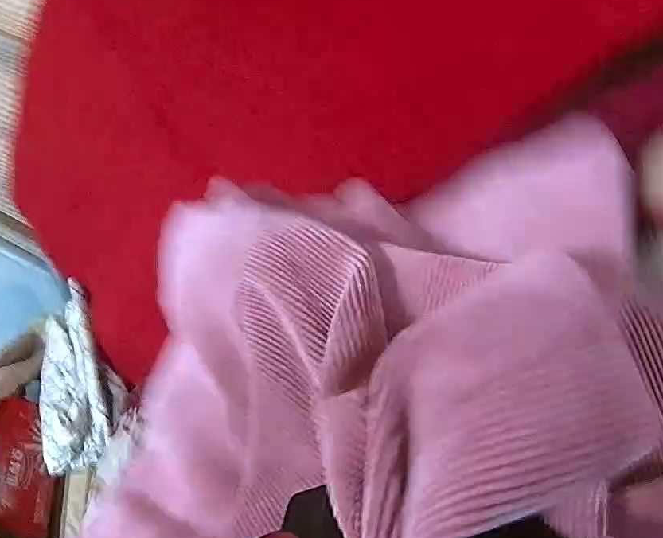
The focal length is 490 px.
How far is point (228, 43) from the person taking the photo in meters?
0.318

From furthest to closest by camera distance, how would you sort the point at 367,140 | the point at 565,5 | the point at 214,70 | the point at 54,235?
the point at 54,235
the point at 214,70
the point at 367,140
the point at 565,5

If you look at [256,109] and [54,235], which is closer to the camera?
[256,109]

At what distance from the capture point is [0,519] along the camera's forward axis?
29.41 inches

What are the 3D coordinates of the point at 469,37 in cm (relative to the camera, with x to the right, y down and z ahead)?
(6.3, -11.3, 20.8)

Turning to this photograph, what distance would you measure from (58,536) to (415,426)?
1061 mm

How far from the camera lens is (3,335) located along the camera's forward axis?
1201 millimetres

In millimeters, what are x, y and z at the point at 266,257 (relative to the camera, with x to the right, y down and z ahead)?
(-20, -4, 151)

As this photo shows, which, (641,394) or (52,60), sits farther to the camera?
(52,60)

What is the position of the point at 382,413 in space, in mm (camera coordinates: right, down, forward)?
(11, 31, 100)

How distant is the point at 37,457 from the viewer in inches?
33.55

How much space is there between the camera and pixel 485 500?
0.255ft

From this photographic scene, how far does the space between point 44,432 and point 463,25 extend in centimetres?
99.8

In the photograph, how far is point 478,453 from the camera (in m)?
0.084

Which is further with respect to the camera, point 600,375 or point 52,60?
point 52,60

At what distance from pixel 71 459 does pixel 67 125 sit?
0.613m

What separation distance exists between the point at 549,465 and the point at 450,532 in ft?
0.076

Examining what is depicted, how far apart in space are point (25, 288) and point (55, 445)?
2.280 ft

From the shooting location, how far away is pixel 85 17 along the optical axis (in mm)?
430

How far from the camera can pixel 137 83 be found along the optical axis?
414 mm

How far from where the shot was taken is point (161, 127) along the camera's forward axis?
0.417 metres

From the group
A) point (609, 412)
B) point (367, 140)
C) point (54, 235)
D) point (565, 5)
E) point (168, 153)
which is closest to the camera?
point (609, 412)

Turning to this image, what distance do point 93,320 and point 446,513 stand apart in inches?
34.62
